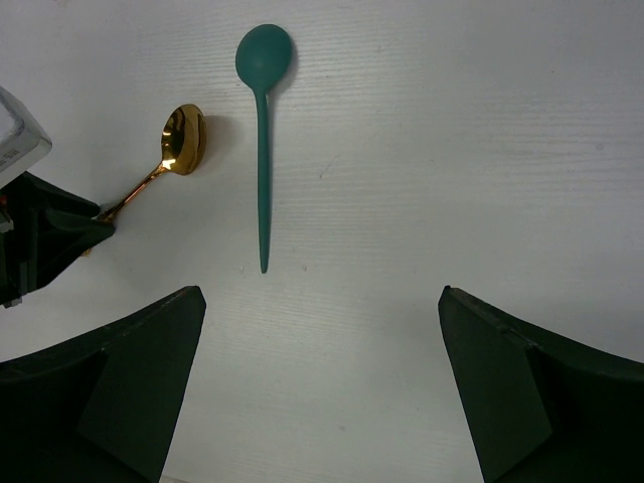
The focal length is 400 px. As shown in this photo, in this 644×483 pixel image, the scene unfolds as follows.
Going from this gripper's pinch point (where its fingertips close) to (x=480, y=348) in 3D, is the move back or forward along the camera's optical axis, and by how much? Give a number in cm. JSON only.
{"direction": "back", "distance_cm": 4.0}

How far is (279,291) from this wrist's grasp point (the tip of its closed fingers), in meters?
0.16

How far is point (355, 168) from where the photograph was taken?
10.58 inches

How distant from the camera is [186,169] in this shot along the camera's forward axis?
0.29 m

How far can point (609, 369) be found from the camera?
6.9 centimetres

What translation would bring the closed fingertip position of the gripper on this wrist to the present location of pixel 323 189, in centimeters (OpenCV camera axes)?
(0.3, -5.6, 12.9)

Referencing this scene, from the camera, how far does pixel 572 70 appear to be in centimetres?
22.0

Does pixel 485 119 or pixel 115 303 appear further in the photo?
pixel 115 303

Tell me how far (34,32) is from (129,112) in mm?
116

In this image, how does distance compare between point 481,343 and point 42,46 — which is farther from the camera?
point 42,46

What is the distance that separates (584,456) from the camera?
0.07 metres

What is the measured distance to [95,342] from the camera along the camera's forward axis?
0.294 feet

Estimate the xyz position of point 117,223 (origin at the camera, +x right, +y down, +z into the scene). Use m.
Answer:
(-0.175, -0.014, 0.342)

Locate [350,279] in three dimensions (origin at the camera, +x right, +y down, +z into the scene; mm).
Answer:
(23, 28, 284)

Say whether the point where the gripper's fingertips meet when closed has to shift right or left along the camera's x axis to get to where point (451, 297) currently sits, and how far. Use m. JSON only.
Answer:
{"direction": "right", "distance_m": 0.045}

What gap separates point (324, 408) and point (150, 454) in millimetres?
224

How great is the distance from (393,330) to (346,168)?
118 mm

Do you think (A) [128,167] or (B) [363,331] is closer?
(B) [363,331]

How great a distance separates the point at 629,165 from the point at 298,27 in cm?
21.7

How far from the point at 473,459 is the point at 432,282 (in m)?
0.13

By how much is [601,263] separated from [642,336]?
5.0 cm

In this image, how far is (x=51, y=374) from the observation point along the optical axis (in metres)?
0.07

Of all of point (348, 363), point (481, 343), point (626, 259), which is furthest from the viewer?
point (348, 363)

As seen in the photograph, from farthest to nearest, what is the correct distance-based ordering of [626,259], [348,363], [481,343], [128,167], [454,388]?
[128,167] > [348,363] > [454,388] > [626,259] > [481,343]

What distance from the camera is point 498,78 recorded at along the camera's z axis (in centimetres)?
23.2

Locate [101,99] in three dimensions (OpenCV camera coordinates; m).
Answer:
(-0.179, -0.116, 0.324)

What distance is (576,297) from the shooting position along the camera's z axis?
24.0 cm
